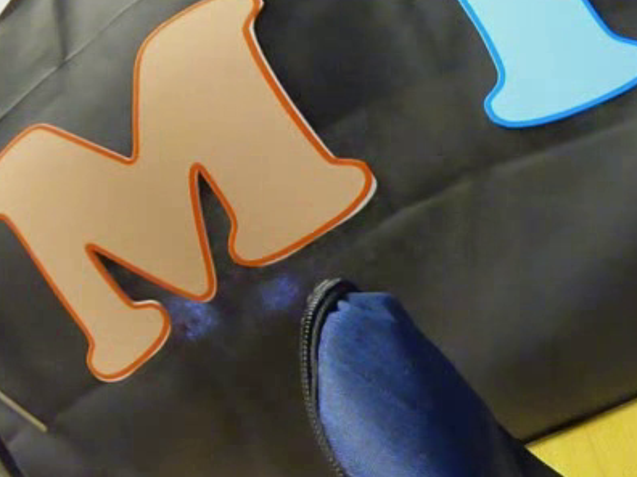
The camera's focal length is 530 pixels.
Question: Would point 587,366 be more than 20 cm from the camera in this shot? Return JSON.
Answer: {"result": true}

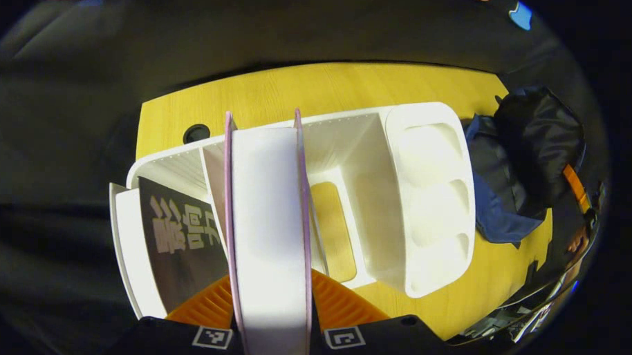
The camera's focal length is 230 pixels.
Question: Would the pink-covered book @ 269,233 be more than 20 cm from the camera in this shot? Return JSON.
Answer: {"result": false}

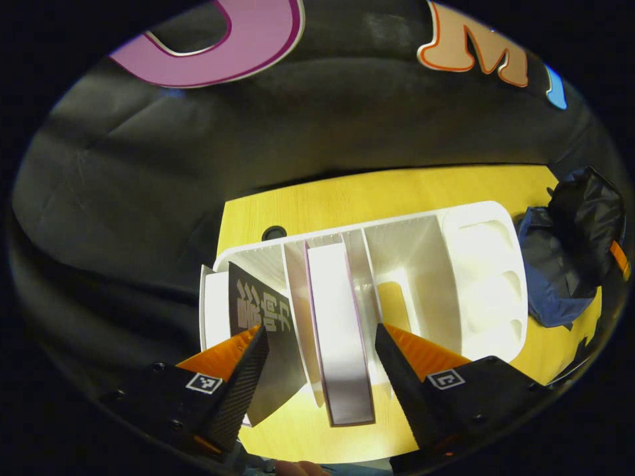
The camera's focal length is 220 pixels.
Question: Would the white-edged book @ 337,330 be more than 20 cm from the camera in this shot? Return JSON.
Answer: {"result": false}

